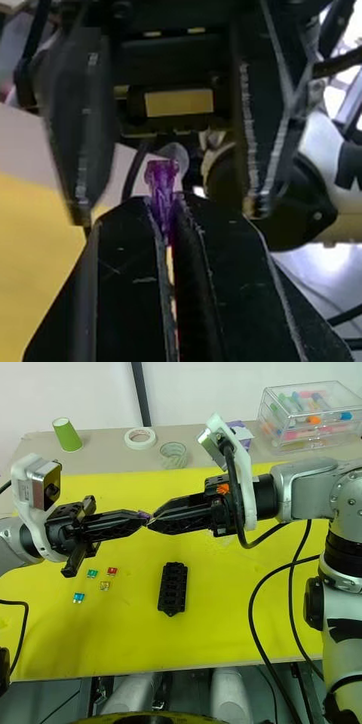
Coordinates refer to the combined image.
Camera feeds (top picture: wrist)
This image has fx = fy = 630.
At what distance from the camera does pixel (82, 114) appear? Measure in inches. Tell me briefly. Pixel (82, 114) lies at roughly 5.5in from the camera.
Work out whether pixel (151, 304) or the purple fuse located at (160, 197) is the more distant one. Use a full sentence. As for pixel (151, 304) and the purple fuse located at (160, 197), the farther away is the purple fuse located at (160, 197).
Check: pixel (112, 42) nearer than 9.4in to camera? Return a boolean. true
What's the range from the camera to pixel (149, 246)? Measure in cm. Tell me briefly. The depth of pixel (149, 246) is 7.8cm.
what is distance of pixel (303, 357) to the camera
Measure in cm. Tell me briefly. The distance between the lens and pixel (303, 357) is 6.4cm.
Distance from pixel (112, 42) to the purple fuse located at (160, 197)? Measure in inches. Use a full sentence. The real-world distance between the purple fuse located at (160, 197) and pixel (112, 42) is approximately 3.4in.
